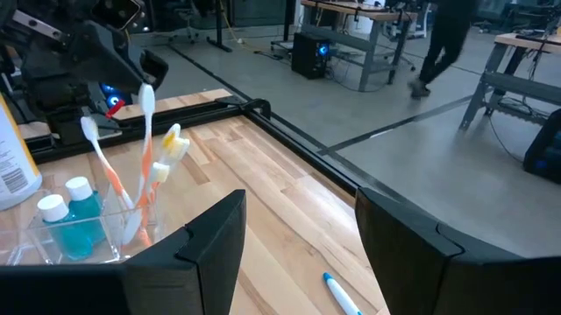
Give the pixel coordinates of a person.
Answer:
(443, 44)

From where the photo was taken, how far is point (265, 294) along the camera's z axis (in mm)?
332

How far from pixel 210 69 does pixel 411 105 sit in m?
2.486

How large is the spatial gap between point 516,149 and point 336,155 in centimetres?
160.8

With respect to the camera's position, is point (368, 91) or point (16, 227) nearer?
point (16, 227)

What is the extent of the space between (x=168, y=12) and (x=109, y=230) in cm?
504.0

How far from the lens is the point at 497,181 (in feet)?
6.625

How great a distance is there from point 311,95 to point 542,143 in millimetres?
2004

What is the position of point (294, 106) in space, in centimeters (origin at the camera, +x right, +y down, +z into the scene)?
(16.4, -49.0, 292.0)

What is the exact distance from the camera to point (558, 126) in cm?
196.9

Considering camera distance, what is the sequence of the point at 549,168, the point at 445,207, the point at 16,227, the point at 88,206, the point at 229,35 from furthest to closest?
1. the point at 229,35
2. the point at 549,168
3. the point at 445,207
4. the point at 16,227
5. the point at 88,206

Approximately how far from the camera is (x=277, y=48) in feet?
15.090

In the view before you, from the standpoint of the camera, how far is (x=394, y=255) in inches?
3.30

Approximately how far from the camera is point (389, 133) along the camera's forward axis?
2.542 meters

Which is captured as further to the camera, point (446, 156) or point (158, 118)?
point (446, 156)

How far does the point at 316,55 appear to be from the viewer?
343.7 centimetres

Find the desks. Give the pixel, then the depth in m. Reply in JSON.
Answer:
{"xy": [368, 18], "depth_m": 3.128}

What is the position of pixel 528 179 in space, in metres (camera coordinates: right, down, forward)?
(1.824, 0.188, 2.061)

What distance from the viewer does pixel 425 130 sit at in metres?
2.627
